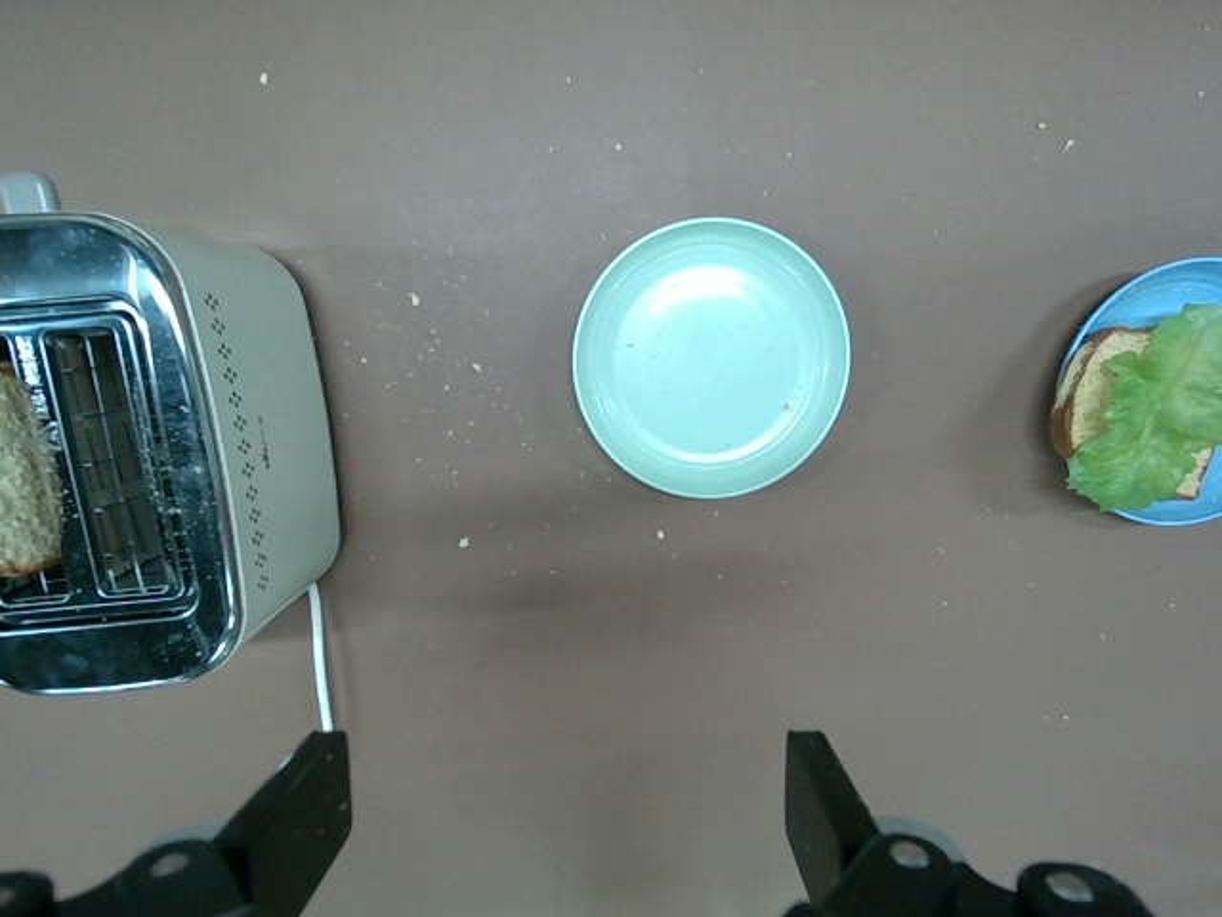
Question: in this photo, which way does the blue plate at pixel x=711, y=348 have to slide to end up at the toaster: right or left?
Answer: left

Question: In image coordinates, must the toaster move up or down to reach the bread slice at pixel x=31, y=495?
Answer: down

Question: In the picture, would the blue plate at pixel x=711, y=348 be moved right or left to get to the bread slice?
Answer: left

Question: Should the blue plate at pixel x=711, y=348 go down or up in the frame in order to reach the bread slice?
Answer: down

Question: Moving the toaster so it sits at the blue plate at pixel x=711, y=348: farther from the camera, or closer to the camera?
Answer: farther

